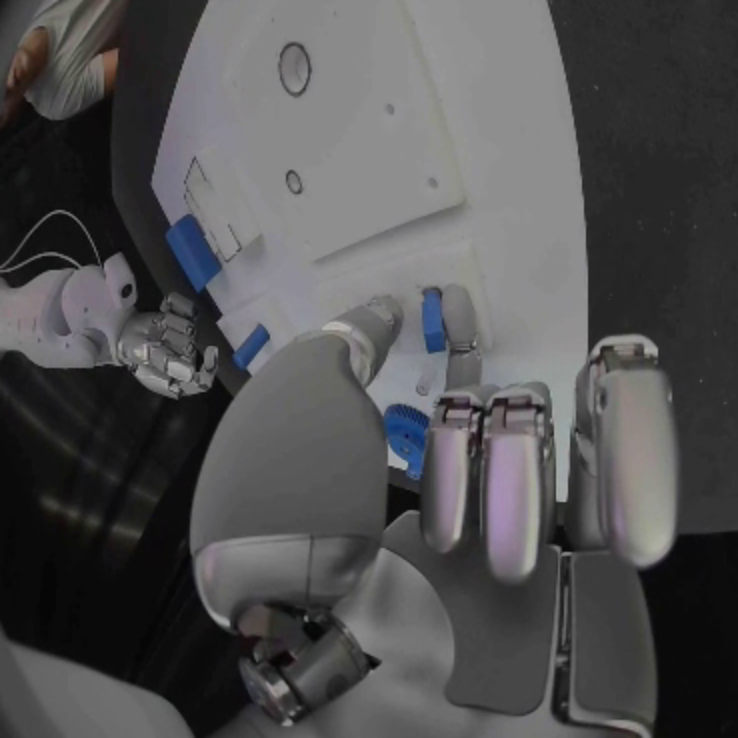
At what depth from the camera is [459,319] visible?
0.126m

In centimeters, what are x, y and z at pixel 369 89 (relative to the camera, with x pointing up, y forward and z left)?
(9.3, 9.2, 0.4)

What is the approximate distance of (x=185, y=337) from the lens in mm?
340

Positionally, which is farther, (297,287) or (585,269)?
(297,287)

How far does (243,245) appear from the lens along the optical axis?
0.184m

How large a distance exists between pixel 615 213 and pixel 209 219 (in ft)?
0.873

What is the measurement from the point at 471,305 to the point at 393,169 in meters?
0.064

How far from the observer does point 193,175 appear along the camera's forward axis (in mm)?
170

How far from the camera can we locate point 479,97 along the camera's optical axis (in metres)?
0.078

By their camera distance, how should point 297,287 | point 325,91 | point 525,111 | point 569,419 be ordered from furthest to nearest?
point 297,287, point 569,419, point 325,91, point 525,111

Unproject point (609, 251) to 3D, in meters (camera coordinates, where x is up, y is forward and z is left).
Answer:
(0.042, 0.085, -0.103)

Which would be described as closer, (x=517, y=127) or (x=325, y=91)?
(x=517, y=127)

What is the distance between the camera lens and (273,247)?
0.198 metres

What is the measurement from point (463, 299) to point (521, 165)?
0.187 feet

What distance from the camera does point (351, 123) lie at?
10.5 cm

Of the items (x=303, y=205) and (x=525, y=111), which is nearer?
(x=525, y=111)

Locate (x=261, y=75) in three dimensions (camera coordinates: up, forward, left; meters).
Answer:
(0.124, 0.110, 0.064)

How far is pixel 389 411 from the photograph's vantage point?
0.245 m

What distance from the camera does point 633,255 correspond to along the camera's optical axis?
7.8cm

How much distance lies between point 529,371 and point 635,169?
104 millimetres

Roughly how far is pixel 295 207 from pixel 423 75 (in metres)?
0.096

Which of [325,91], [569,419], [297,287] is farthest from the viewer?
[297,287]

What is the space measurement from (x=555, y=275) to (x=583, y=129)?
5.4 cm
